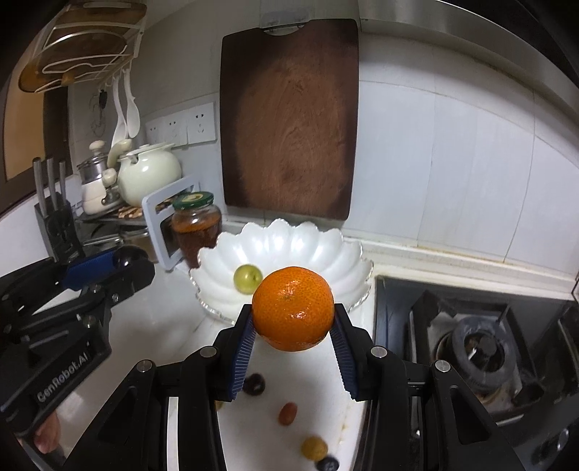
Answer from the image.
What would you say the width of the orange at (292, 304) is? 40 millimetres.
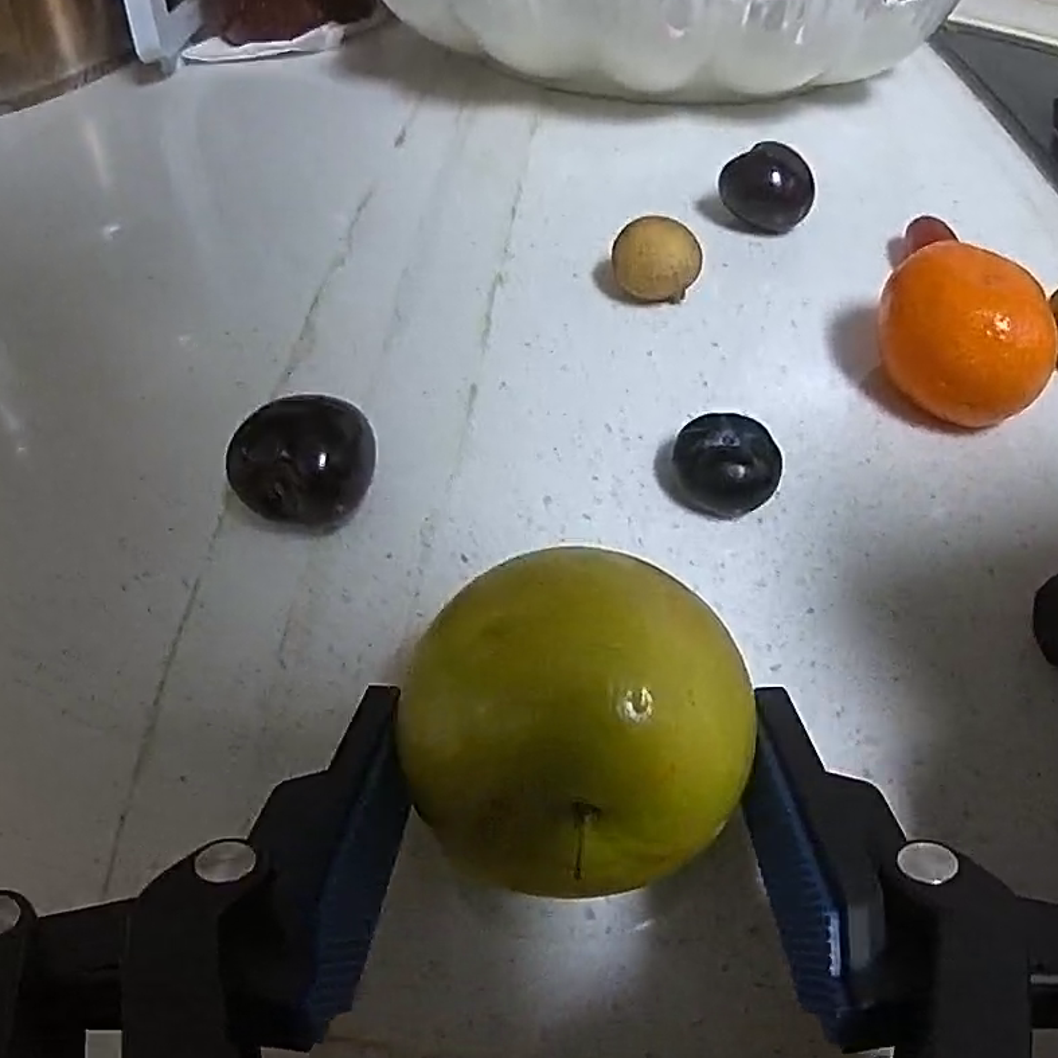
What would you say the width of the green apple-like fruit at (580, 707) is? 45 millimetres.
